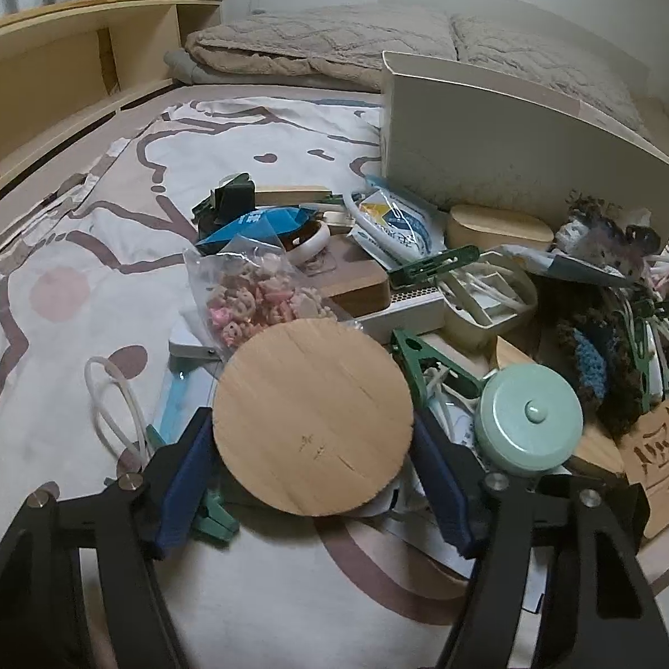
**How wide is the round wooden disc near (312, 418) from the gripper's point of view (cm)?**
6.4

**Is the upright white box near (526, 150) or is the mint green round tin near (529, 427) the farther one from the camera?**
upright white box

